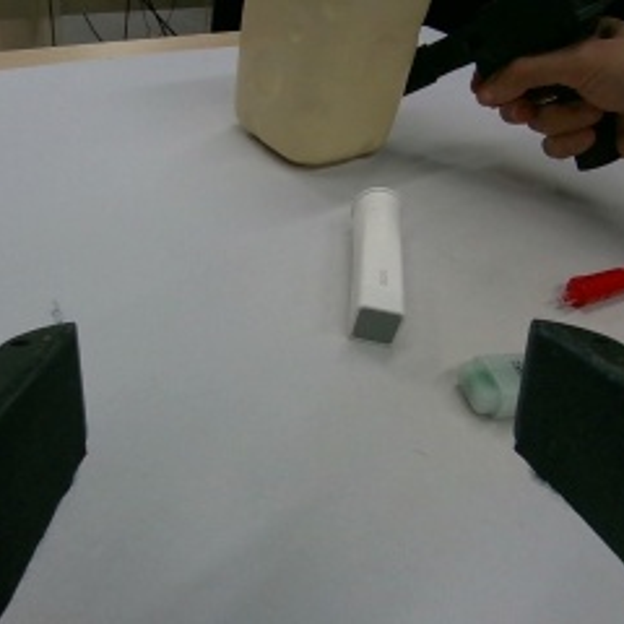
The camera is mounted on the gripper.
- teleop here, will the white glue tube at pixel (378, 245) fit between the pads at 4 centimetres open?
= Yes.
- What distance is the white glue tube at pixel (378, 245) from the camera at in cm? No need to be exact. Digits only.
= 25
